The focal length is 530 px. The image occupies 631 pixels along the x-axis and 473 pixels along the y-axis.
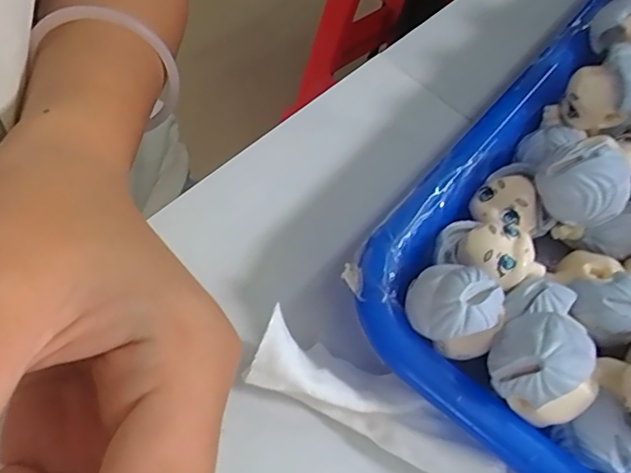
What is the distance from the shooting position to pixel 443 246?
0.157 meters

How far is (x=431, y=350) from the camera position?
139mm

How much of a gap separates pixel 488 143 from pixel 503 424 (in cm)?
8.3

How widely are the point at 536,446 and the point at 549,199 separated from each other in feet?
0.222

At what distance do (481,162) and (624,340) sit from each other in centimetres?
6.4

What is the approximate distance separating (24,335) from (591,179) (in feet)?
0.464

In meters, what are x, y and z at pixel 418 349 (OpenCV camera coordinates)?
(0.026, 0.029, 0.138)

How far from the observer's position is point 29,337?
93mm

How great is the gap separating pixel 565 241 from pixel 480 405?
6.9 centimetres

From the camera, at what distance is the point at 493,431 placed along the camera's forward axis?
5.19 inches

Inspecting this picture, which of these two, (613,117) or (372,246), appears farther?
(613,117)

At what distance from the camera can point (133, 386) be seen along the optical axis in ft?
0.304

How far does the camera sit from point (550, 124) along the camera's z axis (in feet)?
0.604

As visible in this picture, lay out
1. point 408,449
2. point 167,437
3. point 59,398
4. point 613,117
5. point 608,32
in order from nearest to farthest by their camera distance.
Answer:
point 167,437, point 59,398, point 408,449, point 613,117, point 608,32

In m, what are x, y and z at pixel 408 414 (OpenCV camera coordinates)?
(0.025, 0.048, 0.145)

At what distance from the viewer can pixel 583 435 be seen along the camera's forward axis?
0.132 metres

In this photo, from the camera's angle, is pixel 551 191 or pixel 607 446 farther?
pixel 551 191

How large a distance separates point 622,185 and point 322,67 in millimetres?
902

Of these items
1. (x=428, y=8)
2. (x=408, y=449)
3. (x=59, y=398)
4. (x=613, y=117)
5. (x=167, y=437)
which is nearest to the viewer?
(x=167, y=437)

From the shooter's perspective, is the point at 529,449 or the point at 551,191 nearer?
the point at 529,449

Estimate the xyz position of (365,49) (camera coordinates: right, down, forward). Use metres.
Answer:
(0.082, -0.308, 0.884)

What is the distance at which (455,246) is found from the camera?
155 mm

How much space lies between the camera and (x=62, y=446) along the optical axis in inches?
4.18
